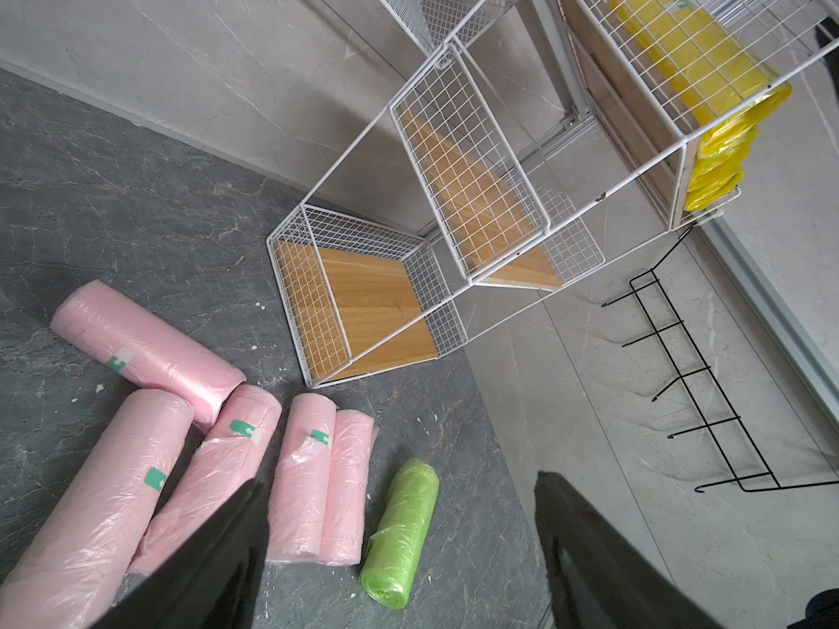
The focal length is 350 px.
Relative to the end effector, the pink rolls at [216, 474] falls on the left.
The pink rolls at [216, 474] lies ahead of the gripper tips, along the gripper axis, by 12.1 centimetres.
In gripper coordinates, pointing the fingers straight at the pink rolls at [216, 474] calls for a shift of 14.2 centimetres left and 14.2 centimetres down.
